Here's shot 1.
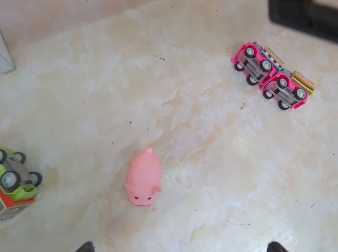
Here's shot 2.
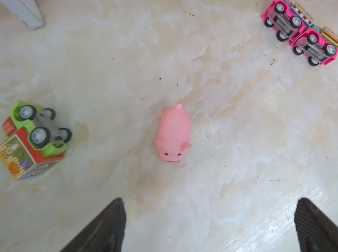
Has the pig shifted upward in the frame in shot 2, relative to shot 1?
Yes
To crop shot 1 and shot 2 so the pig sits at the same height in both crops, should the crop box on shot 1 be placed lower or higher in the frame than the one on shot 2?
Lower
